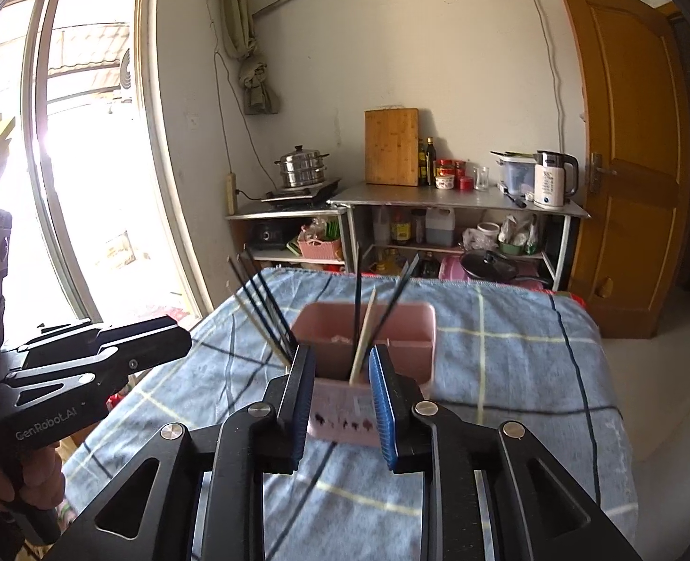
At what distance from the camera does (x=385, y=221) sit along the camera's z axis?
1.59 metres

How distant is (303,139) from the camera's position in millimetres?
1673

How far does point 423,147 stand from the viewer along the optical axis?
1423 mm

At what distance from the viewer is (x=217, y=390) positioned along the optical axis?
39.7cm

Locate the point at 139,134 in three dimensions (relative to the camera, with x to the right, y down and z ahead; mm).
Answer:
(-1069, -767, 1091)

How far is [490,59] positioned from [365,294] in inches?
58.25

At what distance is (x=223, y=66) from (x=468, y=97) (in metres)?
1.40

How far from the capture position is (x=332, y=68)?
1.39 meters

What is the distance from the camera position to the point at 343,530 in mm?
208

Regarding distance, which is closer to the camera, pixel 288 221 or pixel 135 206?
pixel 288 221

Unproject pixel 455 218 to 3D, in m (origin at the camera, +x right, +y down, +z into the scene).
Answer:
(0.617, -0.349, 1.520)

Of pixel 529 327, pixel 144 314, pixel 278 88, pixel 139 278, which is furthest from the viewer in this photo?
pixel 139 278

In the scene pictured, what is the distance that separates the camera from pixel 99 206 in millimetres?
2485

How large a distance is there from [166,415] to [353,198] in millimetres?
1178

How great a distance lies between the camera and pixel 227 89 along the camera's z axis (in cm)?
133.6

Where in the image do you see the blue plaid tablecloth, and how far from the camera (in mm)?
(521,366), 360 mm

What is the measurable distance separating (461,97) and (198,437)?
168.7 cm

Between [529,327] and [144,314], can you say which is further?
[144,314]
